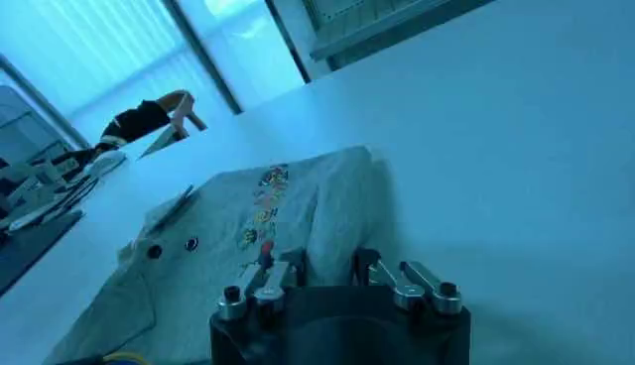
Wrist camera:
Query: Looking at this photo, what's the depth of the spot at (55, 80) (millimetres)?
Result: roughly 1594 millimetres
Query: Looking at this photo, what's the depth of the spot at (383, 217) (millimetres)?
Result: roughly 229 millimetres
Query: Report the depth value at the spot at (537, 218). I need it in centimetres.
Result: roughly 17.5 centimetres
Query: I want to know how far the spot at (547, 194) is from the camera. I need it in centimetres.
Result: roughly 18.3 centimetres
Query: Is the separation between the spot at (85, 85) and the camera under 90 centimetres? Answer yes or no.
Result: no
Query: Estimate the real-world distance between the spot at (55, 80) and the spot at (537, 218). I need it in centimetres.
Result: roughly 208.3 centimetres
